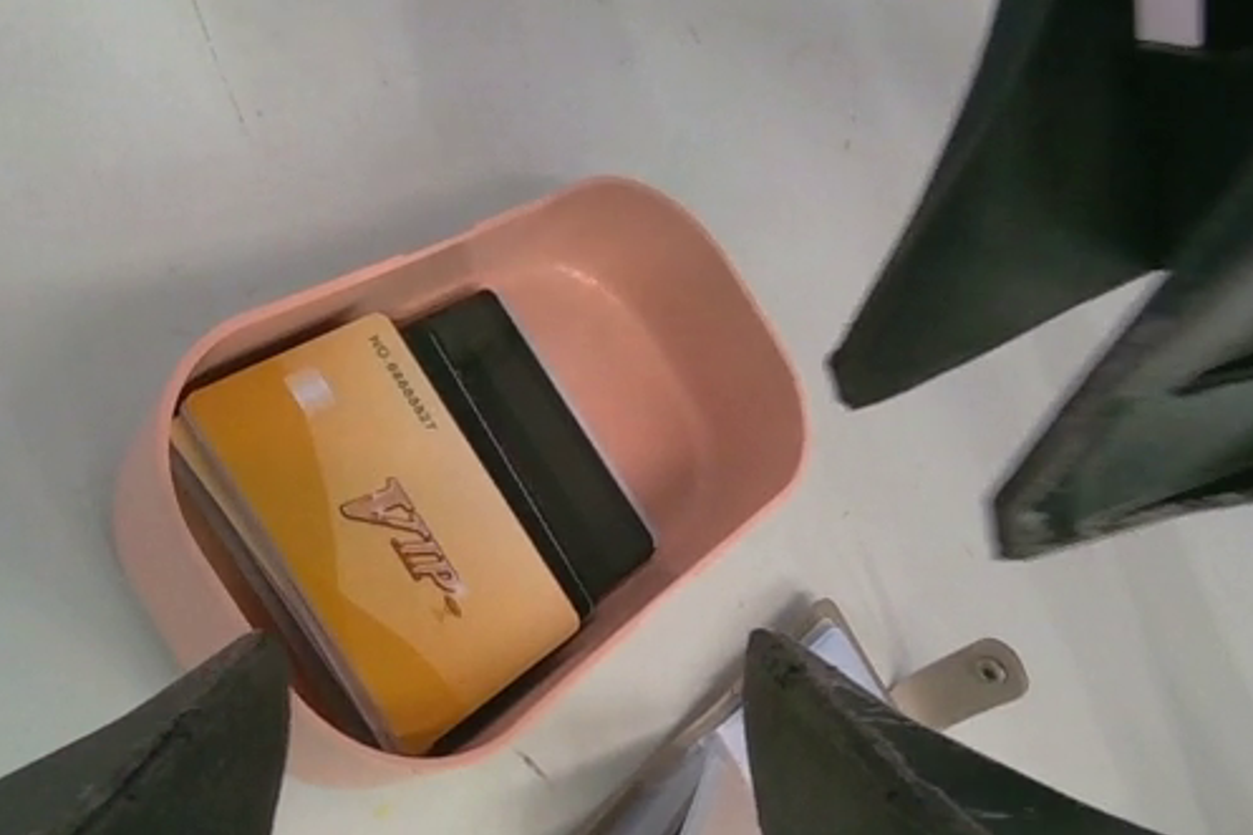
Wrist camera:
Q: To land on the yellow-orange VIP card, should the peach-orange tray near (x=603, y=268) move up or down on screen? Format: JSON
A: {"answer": "down"}
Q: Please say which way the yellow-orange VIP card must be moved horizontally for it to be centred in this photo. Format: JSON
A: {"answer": "right"}
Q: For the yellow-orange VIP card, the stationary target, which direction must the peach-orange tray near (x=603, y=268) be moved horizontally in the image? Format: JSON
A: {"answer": "left"}
